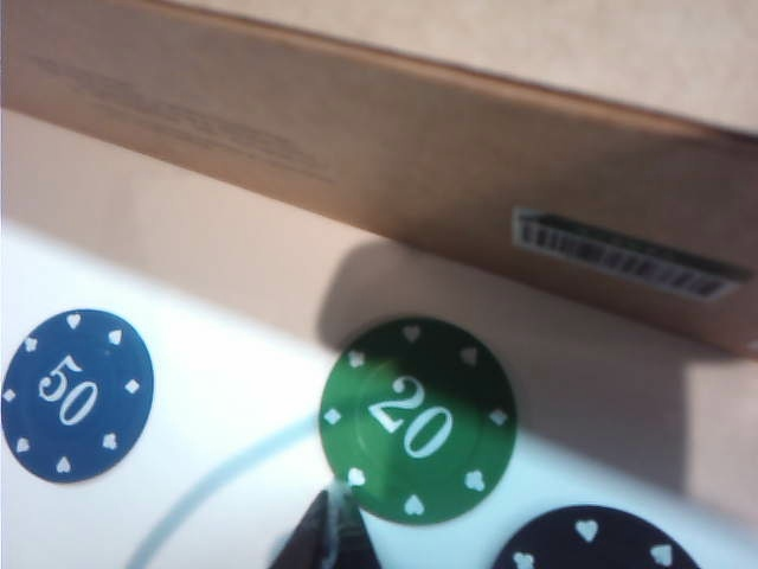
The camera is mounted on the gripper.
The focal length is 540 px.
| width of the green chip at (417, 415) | 3.8 cm |
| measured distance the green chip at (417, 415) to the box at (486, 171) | 5.8 cm |
